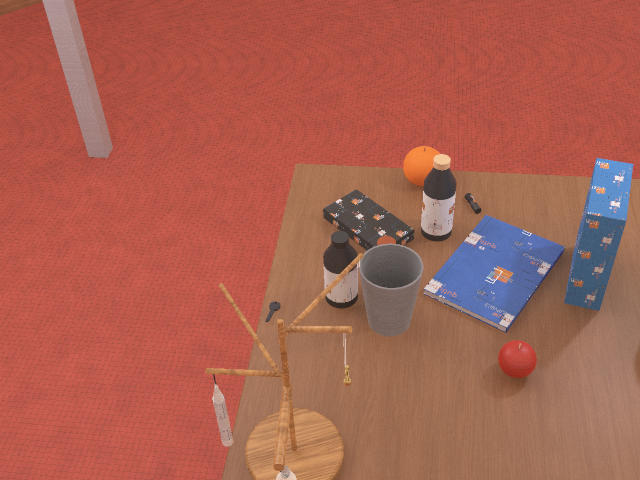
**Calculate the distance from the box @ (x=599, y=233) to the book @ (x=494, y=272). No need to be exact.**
Approximately 0.2 m.

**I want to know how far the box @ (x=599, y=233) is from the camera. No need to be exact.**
Approximately 1.3 m.

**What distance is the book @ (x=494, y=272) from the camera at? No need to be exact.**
Approximately 1.4 m.

